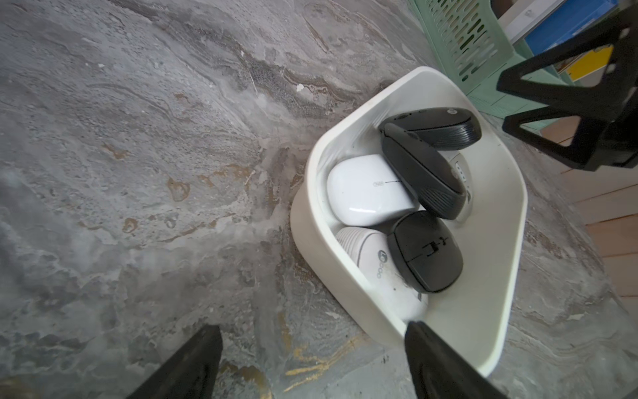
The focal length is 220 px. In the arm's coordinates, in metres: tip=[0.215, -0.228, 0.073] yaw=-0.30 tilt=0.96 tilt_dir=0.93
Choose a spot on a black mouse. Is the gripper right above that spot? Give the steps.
Black mouse: at (422, 244)
Spot straight below the gripper: (273, 323)
Gap right in the image ~ 0.094 m
Gap up in the image ~ 0.048 m
Image right, in the arm's axes = (cos(yaw), sin(yaw)) = (cos(-0.30), sin(-0.30)) = (0.955, -0.296)
Image up, in the arm's axes = (-sin(yaw), cos(yaw)) = (0.296, 0.955)
Move = gap right * image right + gap up * image up = 0.094 * (0.955, -0.296) + 0.048 * (0.296, 0.955) = (0.104, 0.018) m
Target = tip + move = (0.215, -0.228) + (0.104, 0.018) = (0.319, -0.210) m
Length of the move = sqrt(0.104**2 + 0.018**2) = 0.106 m
Lined up (within 0.02 m)? 0.106 >= 0.02, so no
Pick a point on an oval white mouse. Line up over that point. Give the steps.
Oval white mouse: at (369, 196)
Spot straight below the gripper: (273, 323)
Gap right in the image ~ 0.064 m
Gap up in the image ~ 0.086 m
Image right, in the arm's axes = (cos(yaw), sin(yaw)) = (cos(-0.30), sin(-0.30)) = (0.955, -0.296)
Image up, in the arm's axes = (-sin(yaw), cos(yaw)) = (0.296, 0.955)
Move = gap right * image right + gap up * image up = 0.064 * (0.955, -0.296) + 0.086 * (0.296, 0.955) = (0.087, 0.063) m
Target = tip + move = (0.215, -0.228) + (0.087, 0.063) = (0.302, -0.165) m
Length of the move = sqrt(0.087**2 + 0.063**2) = 0.107 m
Lined up before the move (within 0.02 m)? 0.107 >= 0.02, so no
